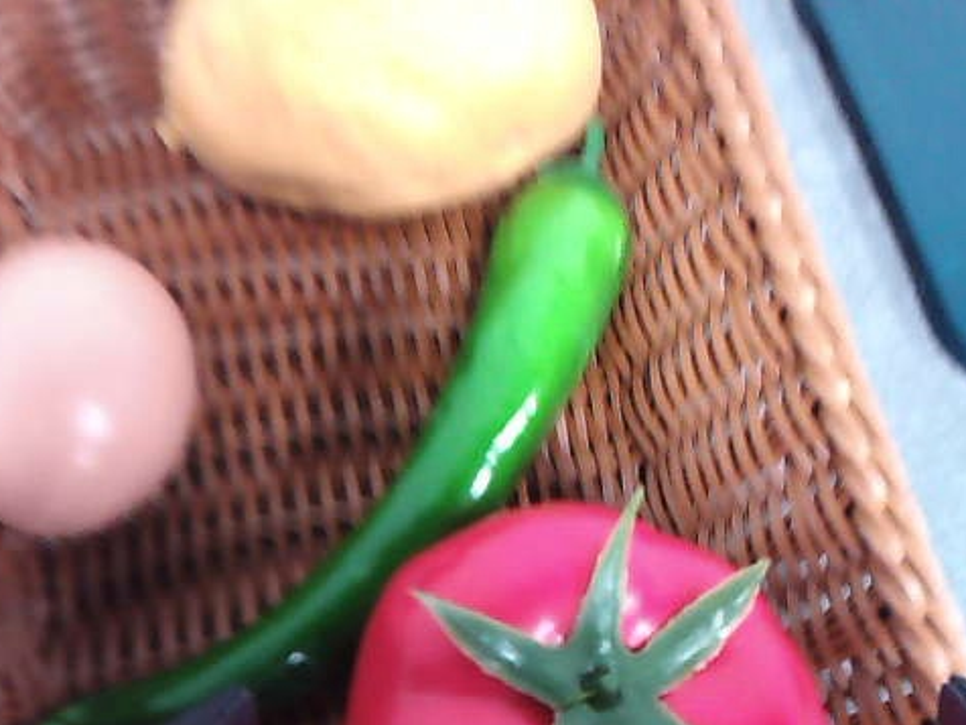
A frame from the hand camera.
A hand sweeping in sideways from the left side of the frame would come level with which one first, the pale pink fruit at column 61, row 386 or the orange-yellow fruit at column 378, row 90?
the pale pink fruit

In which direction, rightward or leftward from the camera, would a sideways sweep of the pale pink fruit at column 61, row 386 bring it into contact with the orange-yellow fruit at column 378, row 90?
rightward

